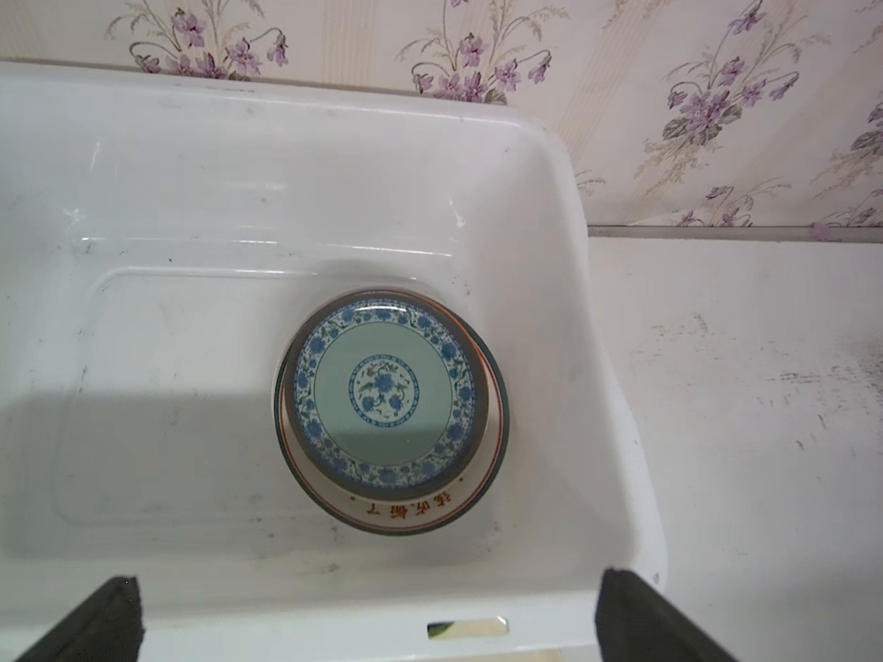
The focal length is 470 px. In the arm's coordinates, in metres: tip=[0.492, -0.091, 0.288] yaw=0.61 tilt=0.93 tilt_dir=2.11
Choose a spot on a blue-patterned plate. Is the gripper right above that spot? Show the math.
Blue-patterned plate: pixel (385, 397)
Going straight down, the gripper lands at: (340, 592)
Error right in the image ≈ 0.036 m
Error up in the image ≈ 0.121 m
Image right, in the arm's axes = (cos(yaw), sin(yaw)) = (cos(0.61), sin(0.61)) = (0.820, 0.573)
Image up, in the arm's axes = (-sin(yaw), cos(yaw)) = (-0.573, 0.820)
Move = error right × image right + error up × image up = 0.036 × (0.820, 0.573) + 0.121 × (-0.573, 0.820) = (-0.040, 0.120) m
New position = tip + move = (0.492, -0.091) + (-0.040, 0.120) = (0.452, 0.029) m
Length of the move = √((-0.040)² + 0.120²) = 0.126 m
Lined up (within 0.02 m)? 0.126 ≥ 0.02, so no
